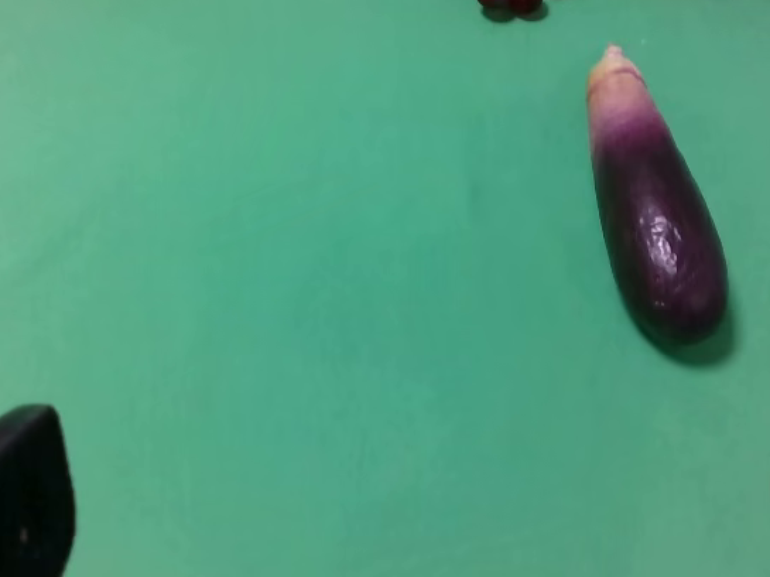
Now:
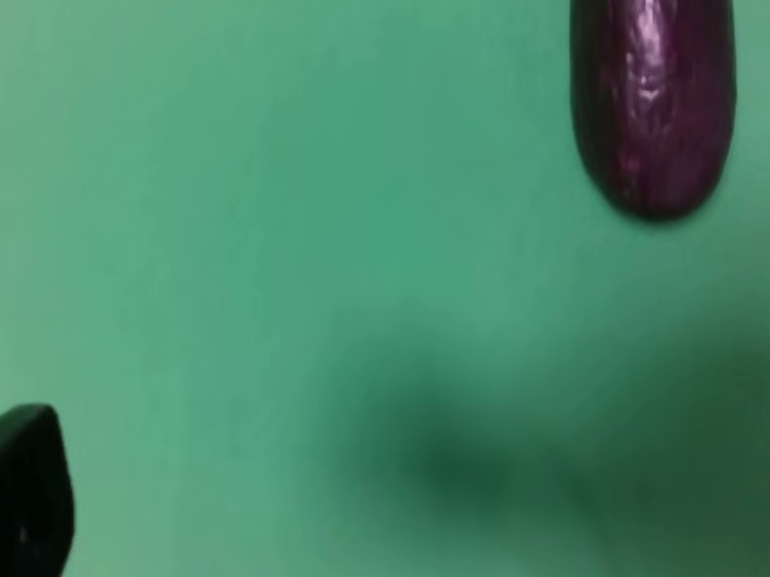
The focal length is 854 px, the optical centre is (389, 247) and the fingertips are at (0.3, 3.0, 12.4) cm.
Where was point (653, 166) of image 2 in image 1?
[673, 281]
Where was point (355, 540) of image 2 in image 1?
out of view
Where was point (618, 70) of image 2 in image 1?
[635, 228]
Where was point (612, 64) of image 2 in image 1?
[631, 226]
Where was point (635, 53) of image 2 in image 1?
[644, 216]
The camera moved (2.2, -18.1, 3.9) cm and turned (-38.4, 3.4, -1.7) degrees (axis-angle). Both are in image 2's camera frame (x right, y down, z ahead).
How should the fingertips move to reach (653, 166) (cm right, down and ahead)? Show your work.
Match in image 1: (673, 281)
Lens distortion: small
With the camera's turn undone = (673, 281) rotated by (38.4, -3.4, 1.7) degrees = (682, -359)
Parallax in y = -359 − 166 = -525 px
Pixels from centre = -359 − 247 = -606 px
Depth = (focal length × move down − pixels from centre × move ahead) / parallax = (854 × (-18.1) − (-606) × 3.9) / (-525) = (-15457.4 − (-2363.4)) / (-525) = -13094 / (-525) = 24.9 cm
Right of the camera = (x − centre x) × depth / focal length = (653 − 389) × 24.9 / 854 = 7.7 cm
Down from the camera = (y − centre y) × depth / focal length = (166 − 247) × 24.9 / 854 = -2.4 cm
From the fingertips = (right, down, depth) − fingertips = (7.7, -2.4, 24.9) − (0.3, 3.0, 12.4) = (7.4, -5.4, 12.5) cm
Would closing now pinch that exact spot? no
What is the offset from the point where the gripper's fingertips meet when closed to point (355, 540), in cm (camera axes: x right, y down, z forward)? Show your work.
Match in image 1: out of view, so can't triangulate
Estimated depth ≈ 28.7 cm
Right of the camera = (x − centre x) × depth / focal length = (355 − 389) × 28.7 / 854 = -1.1 cm
Down from the camera = (y − centre y) × depth / focal length = (540 − 247) × 28.7 / 854 = 9.8 cm
From the fingertips = (right, down, depth) − fingertips = (-1.1, 9.8, 28.7) − (0.3, 3.0, 12.4) = (-1.4, 6.8, 16.3) cm
Would closing now pinch that exact spot? no
